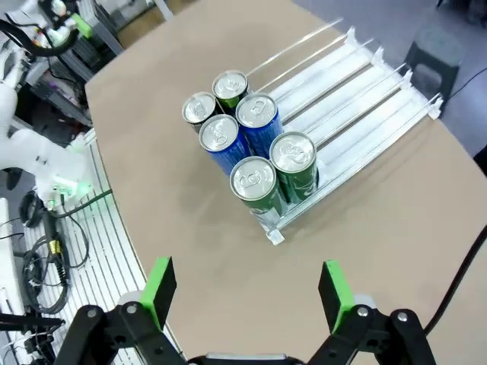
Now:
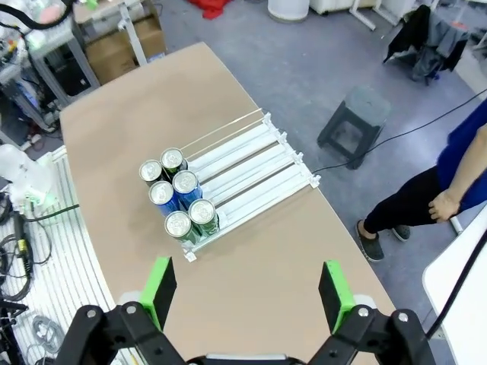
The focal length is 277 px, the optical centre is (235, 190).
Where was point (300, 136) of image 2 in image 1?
hidden
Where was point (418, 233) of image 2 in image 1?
out of view
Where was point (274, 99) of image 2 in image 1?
hidden
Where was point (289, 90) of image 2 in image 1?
hidden
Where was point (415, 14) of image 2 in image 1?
out of view
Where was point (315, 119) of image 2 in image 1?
hidden
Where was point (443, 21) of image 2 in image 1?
out of view
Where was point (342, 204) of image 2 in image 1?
hidden
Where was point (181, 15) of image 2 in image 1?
out of view
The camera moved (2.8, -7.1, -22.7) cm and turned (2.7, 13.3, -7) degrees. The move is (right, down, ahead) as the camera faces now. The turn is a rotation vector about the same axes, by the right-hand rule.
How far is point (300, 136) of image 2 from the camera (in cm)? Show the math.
Match in image 1: hidden, so can't triangulate
Depth ≈ 179.0 cm
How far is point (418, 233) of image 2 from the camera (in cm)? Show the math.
Match in image 1: out of view, so can't triangulate
Depth ≈ 140.7 cm
